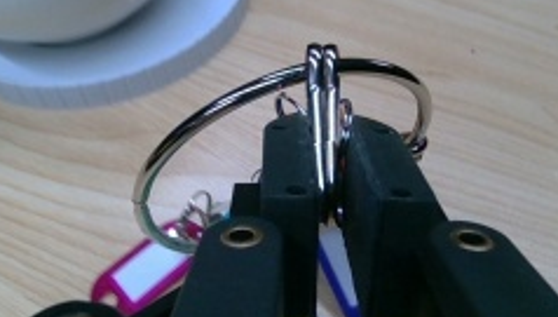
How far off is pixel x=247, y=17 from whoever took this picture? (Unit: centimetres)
Depth: 27.8 centimetres.
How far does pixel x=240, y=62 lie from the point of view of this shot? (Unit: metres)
Its depth is about 0.258 metres.
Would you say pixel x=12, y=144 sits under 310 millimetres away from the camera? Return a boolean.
true
